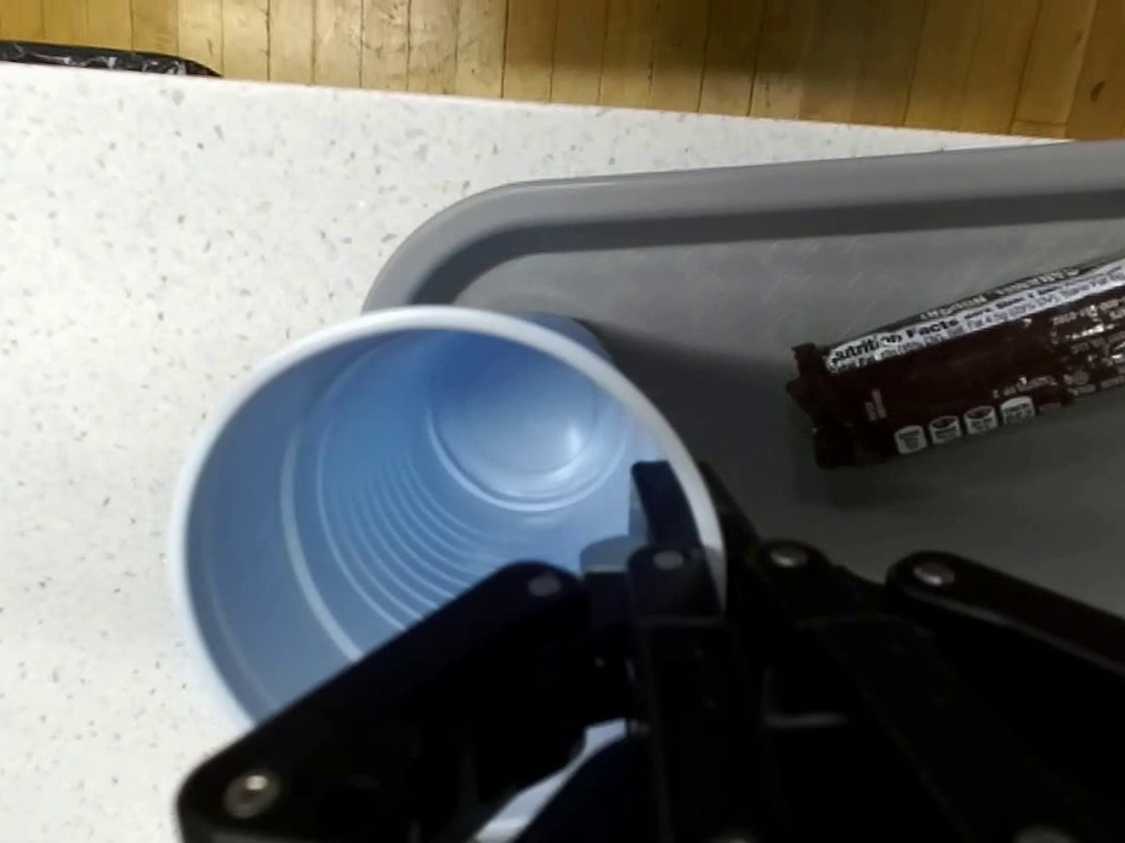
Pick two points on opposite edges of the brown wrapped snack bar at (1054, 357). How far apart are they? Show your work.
True size ≈ 3.4 cm
Endpoints: (1030, 277), (1069, 403)
Apparent size = √((1069 - 1030)² + (403 - 277)²) = 132 px
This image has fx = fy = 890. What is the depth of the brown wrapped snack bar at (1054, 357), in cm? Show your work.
Distance = focal length · true size / apparent size = 890 · 3.4 / 132 = 22.9 cm
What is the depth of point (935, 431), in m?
0.230
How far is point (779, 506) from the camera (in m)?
0.266
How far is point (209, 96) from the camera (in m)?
0.255
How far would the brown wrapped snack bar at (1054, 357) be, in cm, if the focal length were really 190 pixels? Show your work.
Distance = focal length · true size / apparent size = 190 · 3.4 / 132 = 4.9 cm
